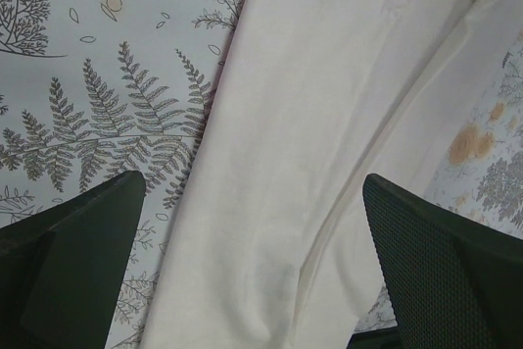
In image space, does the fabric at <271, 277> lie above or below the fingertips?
The fabric at <271, 277> appears below the fingertips in the 2D image.
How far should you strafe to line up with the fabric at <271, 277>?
It's 1.6 cm right.
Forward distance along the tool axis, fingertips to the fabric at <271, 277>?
Estimated 3.0 cm.
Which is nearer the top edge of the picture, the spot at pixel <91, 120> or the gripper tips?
The spot at pixel <91, 120> is closer to the top edge than the gripper tips.
